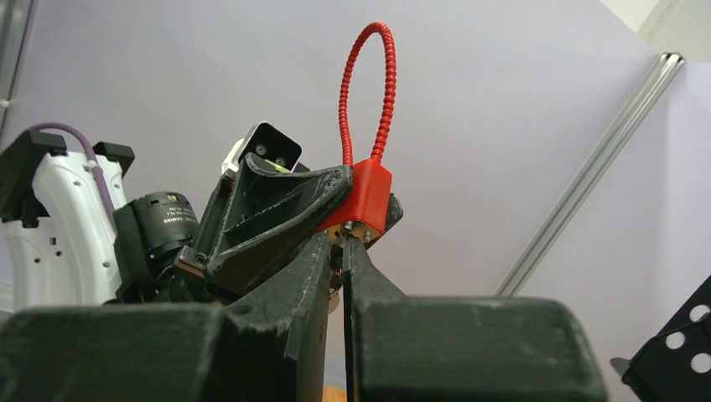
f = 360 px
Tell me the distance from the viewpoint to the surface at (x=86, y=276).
Looks like 29.4 centimetres.
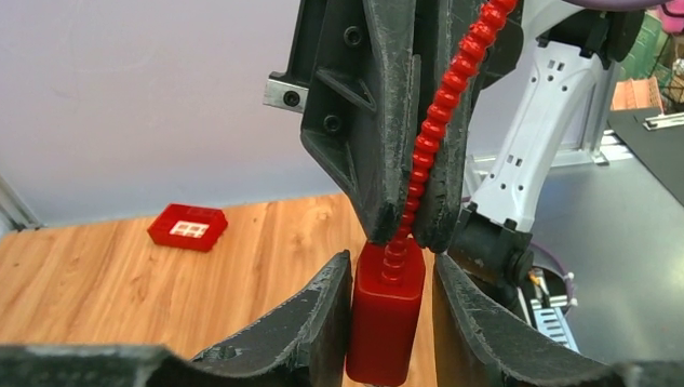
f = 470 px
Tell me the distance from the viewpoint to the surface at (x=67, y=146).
Looks like 80.6 centimetres.
